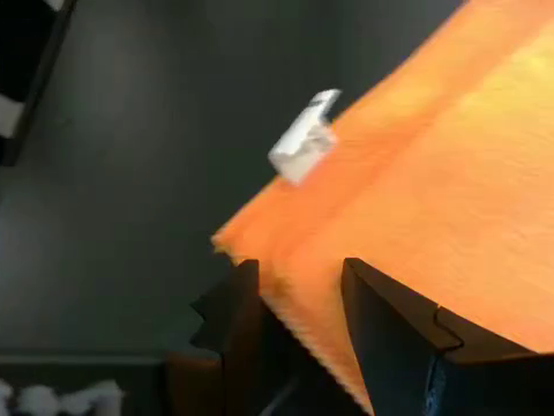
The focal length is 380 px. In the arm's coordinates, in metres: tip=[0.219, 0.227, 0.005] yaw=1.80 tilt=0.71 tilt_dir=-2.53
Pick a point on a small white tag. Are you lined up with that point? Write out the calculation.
Small white tag: at (306, 142)
Going straight down, the gripper lands at: (304, 276)
Error right in the image ≈ 0.003 m
Error up in the image ≈ 0.042 m
Image right, in the arm's axes = (cos(yaw), sin(yaw)) = (cos(1.80), sin(1.80)) = (-0.227, 0.974)
Image up, in the arm's axes = (-sin(yaw), cos(yaw)) = (-0.974, -0.227)
Move = error right · image right + error up · image up = 0.003 · (-0.227, 0.974) + 0.042 · (-0.974, -0.227) = (-0.042, -0.007) m
Goal = tip + move = (0.219, 0.227) + (-0.042, -0.007) = (0.177, 0.220) m
Length of the move = √((-0.042)² + (-0.007)²) = 0.043 m
Lined up (within 0.02 m)? 0.043 ≥ 0.02, so no
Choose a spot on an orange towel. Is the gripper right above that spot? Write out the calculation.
Orange towel: at (468, 188)
Going straight down, the gripper lands at: (304, 276)
Error right in the image ≈ 0.050 m
Error up in the image ≈ 0.024 m
Image right, in the arm's axes = (cos(yaw), sin(yaw)) = (cos(1.80), sin(1.80)) = (-0.227, 0.974)
Image up, in the arm's axes = (-sin(yaw), cos(yaw)) = (-0.974, -0.227)
Move = error right · image right + error up · image up = 0.050 · (-0.227, 0.974) + 0.024 · (-0.974, -0.227) = (-0.035, 0.043) m
Goal = tip + move = (0.219, 0.227) + (-0.035, 0.043) = (0.184, 0.270) m
Length of the move = √((-0.035)² + 0.043²) = 0.055 m
Lined up (within 0.02 m)? 0.055 ≥ 0.02, so no
